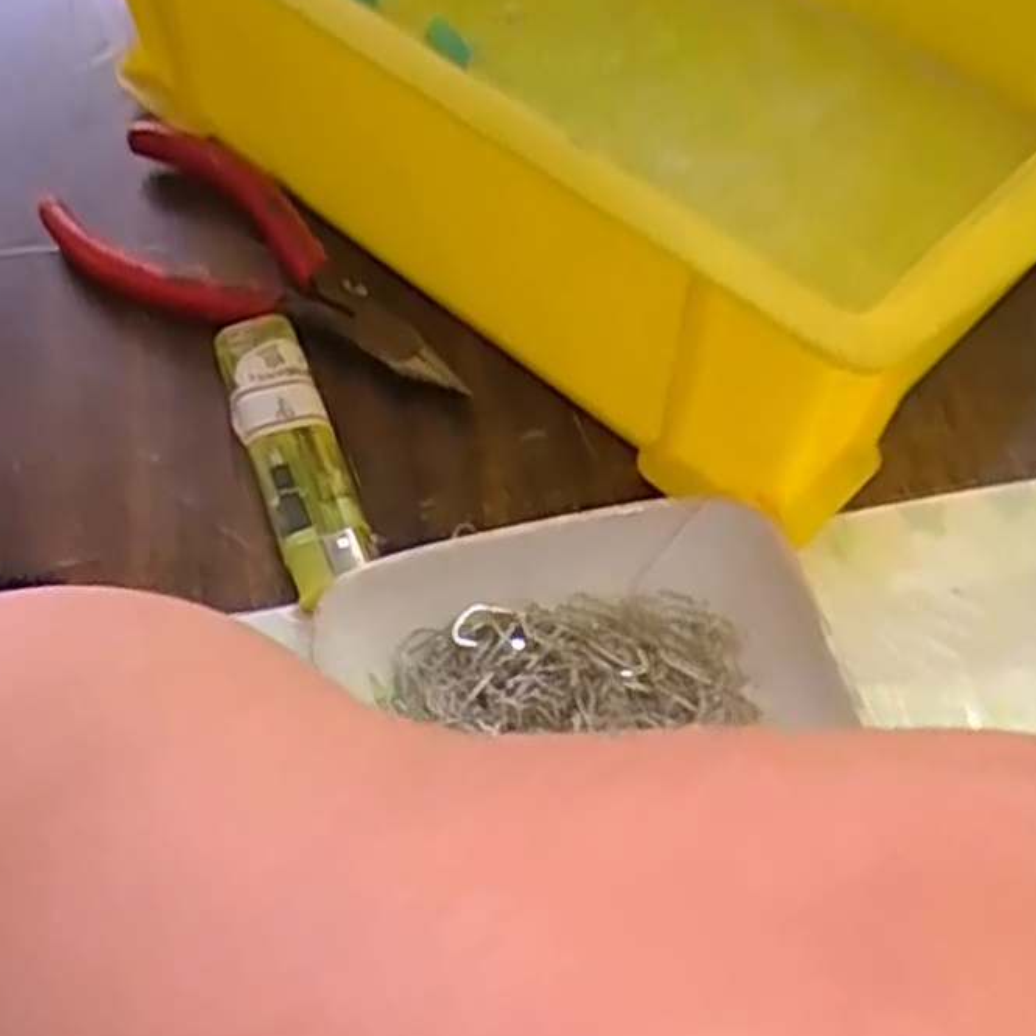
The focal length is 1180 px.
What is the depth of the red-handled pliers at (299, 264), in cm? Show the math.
Edges: (47, 233), (463, 381)
True size across the line of sight ≈ 11.0 cm
Size in pixels = sqrt((463 - 47)^2 + (381 - 233)^2) = 442 px
Depth = focal length * true size / size in pixels = 1180 * 11.0 / 442 = 29.4 cm
